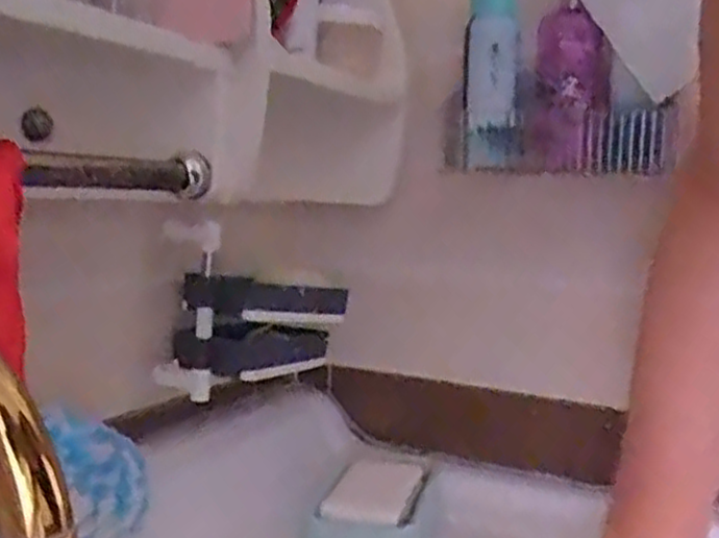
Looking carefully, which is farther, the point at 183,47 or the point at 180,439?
the point at 180,439

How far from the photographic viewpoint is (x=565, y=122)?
62.2cm

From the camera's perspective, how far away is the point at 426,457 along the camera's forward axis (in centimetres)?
69.0

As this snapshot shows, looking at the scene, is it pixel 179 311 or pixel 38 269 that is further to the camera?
pixel 179 311

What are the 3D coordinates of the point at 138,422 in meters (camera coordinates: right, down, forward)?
(-0.168, 0.117, 0.609)

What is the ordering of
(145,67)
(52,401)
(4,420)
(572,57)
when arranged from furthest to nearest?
(572,57) → (52,401) → (145,67) → (4,420)

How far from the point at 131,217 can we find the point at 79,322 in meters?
0.081

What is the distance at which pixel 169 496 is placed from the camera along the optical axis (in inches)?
21.90

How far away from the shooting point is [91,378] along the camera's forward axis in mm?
575

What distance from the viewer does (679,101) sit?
1.926 ft

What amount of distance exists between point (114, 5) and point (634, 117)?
0.378 meters

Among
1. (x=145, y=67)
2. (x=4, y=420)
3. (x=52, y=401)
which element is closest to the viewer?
(x=4, y=420)

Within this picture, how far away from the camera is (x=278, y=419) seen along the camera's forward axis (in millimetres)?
700

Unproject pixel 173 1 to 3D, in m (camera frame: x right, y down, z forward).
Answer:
(-0.116, -0.166, 0.494)

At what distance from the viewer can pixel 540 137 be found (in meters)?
0.627

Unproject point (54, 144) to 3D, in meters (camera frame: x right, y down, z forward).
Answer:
(-0.189, -0.077, 0.491)

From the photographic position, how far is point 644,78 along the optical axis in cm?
59.9

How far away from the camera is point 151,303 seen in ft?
1.983

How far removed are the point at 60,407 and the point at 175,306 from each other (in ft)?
0.371

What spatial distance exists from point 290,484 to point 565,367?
247 millimetres

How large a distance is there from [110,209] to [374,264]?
26.6 cm

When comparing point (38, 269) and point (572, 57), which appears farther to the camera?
point (572, 57)

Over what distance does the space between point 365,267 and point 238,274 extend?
141 millimetres
